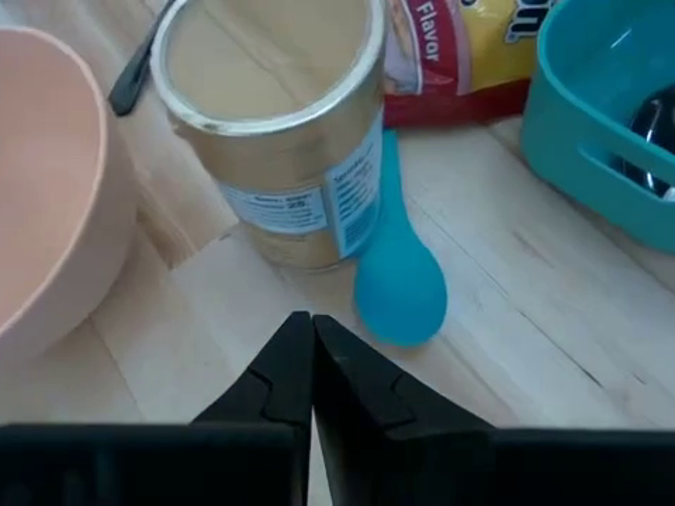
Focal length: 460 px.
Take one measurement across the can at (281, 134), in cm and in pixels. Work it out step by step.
Actual size ≈ 5.7 cm
Opposite edges: (177, 134), (383, 134)
Apparent size = 383 - 177 = 206 px
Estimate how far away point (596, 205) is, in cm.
17.8
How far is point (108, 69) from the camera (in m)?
0.274
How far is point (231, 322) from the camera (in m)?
0.204
